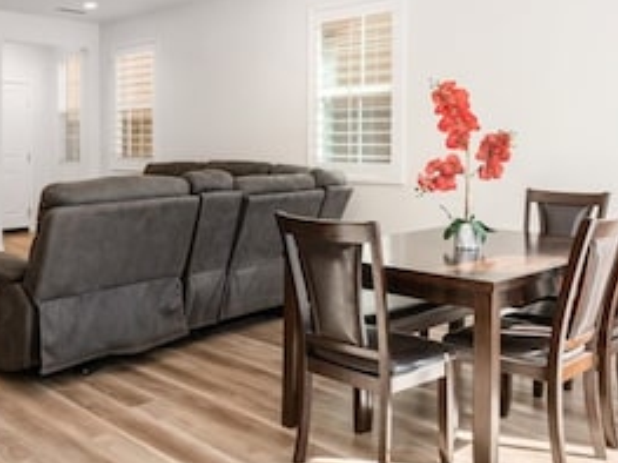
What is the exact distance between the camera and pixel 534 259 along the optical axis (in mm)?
3115

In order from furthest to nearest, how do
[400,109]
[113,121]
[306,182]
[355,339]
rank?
[113,121] > [400,109] > [306,182] > [355,339]

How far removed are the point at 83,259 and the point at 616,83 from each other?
3425mm

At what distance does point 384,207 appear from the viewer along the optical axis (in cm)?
580

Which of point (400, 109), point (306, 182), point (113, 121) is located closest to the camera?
point (306, 182)

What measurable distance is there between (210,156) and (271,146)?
0.87 meters

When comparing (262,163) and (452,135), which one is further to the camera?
(262,163)

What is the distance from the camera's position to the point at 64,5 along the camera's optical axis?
6.93 metres

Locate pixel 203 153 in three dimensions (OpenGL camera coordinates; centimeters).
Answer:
(-112, 81, -716)

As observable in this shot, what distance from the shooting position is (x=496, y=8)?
5.07 metres

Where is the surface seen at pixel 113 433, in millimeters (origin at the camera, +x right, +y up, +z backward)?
(-827, -847, -2906)

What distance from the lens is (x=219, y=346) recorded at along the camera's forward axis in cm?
422

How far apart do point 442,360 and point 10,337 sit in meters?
1.98

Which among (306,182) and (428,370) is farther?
(306,182)

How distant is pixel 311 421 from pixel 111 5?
553 centimetres

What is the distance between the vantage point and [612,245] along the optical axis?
111 inches

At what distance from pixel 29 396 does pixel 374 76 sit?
3745 millimetres

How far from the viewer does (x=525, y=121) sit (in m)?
5.05

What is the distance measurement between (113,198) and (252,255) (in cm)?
137

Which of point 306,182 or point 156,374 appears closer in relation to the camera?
point 156,374

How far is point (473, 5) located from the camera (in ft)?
16.9

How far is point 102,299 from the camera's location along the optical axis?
11.5 ft

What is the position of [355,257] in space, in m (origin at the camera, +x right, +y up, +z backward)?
(0.14, -0.08, -2.50)
